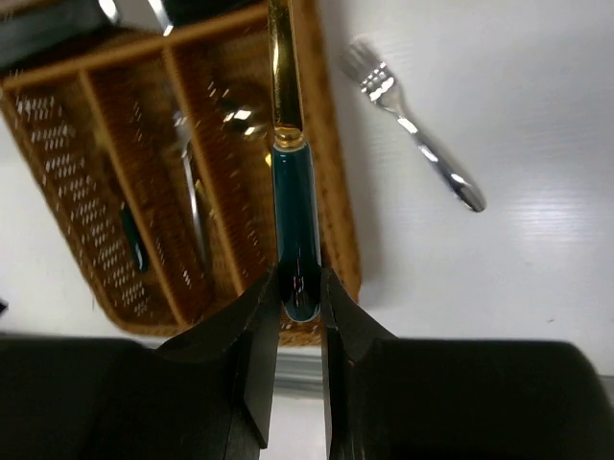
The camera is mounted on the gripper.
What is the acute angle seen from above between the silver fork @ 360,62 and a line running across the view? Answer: 44 degrees
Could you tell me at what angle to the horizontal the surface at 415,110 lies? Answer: 0 degrees
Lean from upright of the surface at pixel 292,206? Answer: 69 degrees
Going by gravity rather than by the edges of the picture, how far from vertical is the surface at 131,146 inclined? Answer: 5 degrees
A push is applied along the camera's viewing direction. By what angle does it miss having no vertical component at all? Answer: 58 degrees
